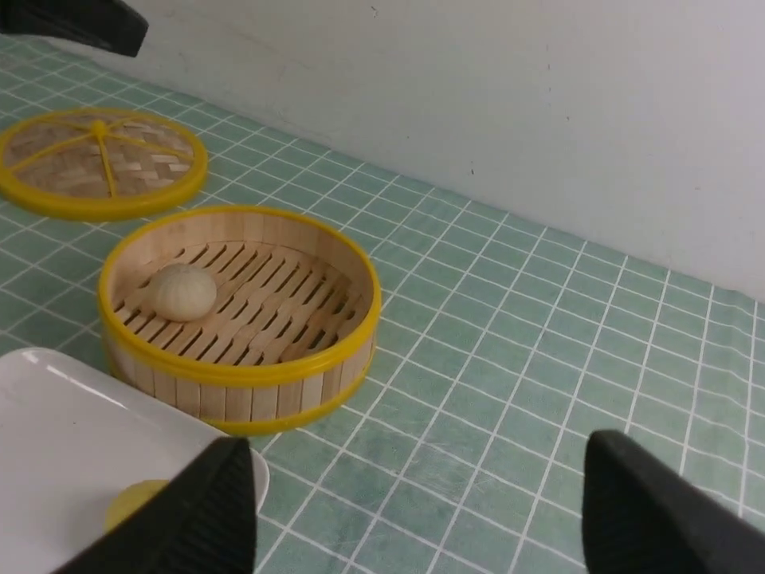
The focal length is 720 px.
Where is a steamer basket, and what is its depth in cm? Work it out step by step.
Position in the image: (254, 367)
Edge pixels: (103, 320), (378, 320)
Apparent span = 378 - 103 = 275 px
Real span ≈ 20.7 cm
Distance from the camera = focal length · real span / apparent span = 720 · 20.7 / 275 = 54.2 cm
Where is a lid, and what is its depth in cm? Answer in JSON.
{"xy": [91, 164], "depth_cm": 76.6}
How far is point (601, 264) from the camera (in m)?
0.816
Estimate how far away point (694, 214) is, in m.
0.782
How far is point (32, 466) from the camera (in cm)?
49.3
